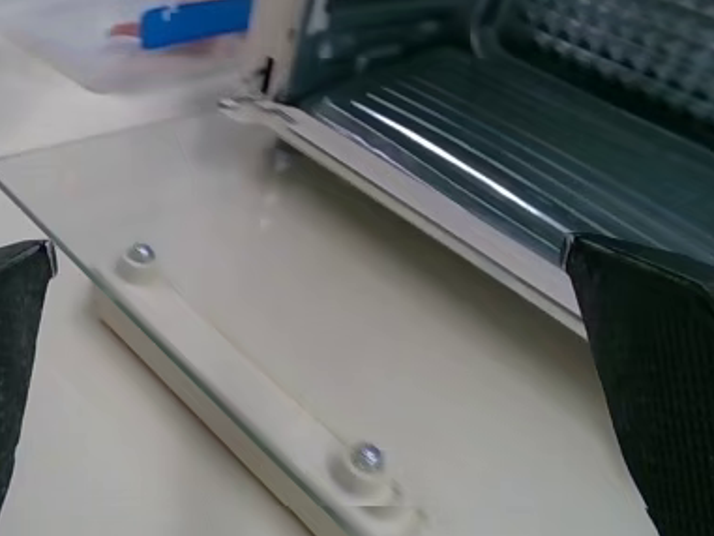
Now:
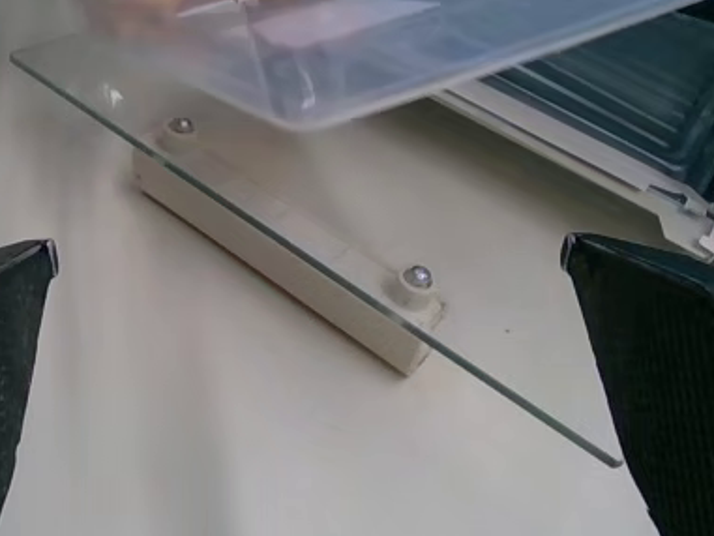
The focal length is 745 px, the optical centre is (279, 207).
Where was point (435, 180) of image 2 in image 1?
[427, 332]
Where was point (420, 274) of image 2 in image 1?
[369, 454]
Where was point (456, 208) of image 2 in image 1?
[445, 368]
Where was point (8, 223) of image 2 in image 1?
out of view
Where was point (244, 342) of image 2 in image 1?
[165, 511]
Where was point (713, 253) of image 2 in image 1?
out of view
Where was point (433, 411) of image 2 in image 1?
out of view
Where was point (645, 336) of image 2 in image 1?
on the gripper
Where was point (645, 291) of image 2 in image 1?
on the gripper
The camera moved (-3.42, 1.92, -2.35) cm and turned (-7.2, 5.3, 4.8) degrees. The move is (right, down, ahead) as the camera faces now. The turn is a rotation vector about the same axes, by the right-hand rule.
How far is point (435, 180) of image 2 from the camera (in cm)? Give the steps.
Match in image 1: (427, 332)
Lens distortion: small
With the camera's turn undone = (427, 332) rotated by (7.2, -5.3, -4.8) degrees = (361, 227)
Parallax in x = 361 - 435 = -74 px
Pixels from centre = 361 - 279 = 82 px
Depth = (focal length * move right - pixels from centre * move ahead) / parallax = (745 * (-3.42) - 82 * (-2.35)) / (-74) = (-2547.9 - (-192.7)) / (-74) = -2355.2 / (-74) = 31.8 cm
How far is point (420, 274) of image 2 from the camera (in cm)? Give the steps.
Match in image 1: (369, 454)
Lens distortion: small
With the camera's turn undone = (369, 454) rotated by (7.2, -5.3, -4.8) degrees = (314, 347)
Parallax in x = 314 - 420 = -106 px
Pixels from centre = 314 - 279 = 35 px
Depth = (focal length * move right - pixels from centre * move ahead) / parallax = (745 * (-3.42) - 35 * (-2.35)) / (-106) = (-2547.9 - (-82.25)) / (-106) = -2465.65 / (-106) = 23.3 cm
